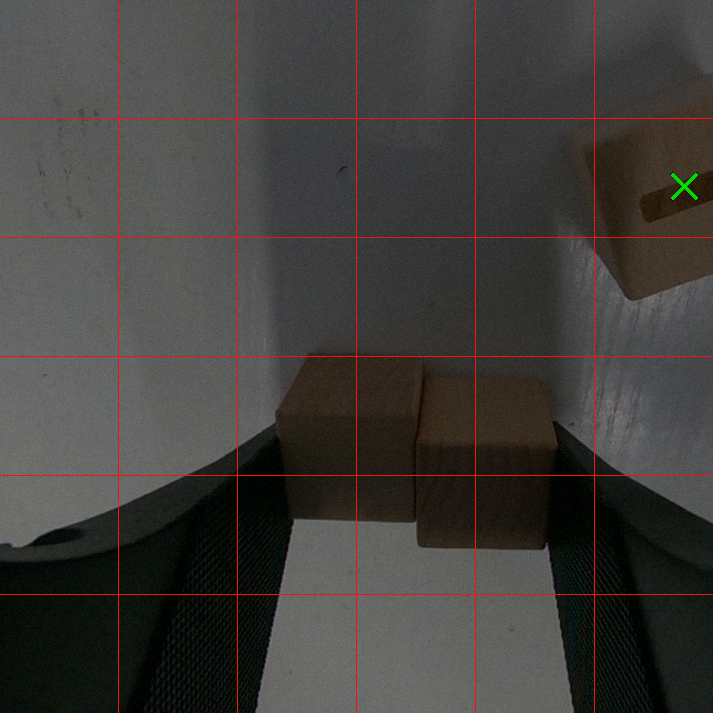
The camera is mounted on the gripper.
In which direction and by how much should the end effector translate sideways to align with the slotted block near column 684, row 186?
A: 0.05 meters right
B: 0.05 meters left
A

